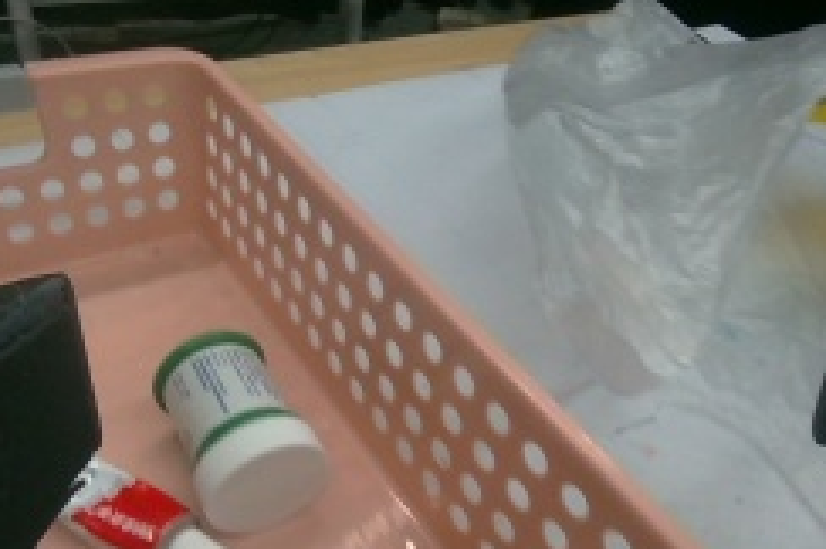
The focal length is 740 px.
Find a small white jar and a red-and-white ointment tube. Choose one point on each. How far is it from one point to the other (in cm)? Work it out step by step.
Small white jar: at (252, 445), depth ~ 21.1 cm
Red-and-white ointment tube: at (123, 513), depth ~ 21.4 cm
Difference across the image ~ 4.4 cm
Depth difference = 21.4 - 21.1 = 0.3 cm
Total distance = sqrt(difference across the image**2 + depth difference**2) = sqrt(4.4**2 + 0.3**2) = 4.4 cm
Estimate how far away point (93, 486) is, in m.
0.22
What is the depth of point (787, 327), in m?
0.35
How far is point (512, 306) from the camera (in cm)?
33.0
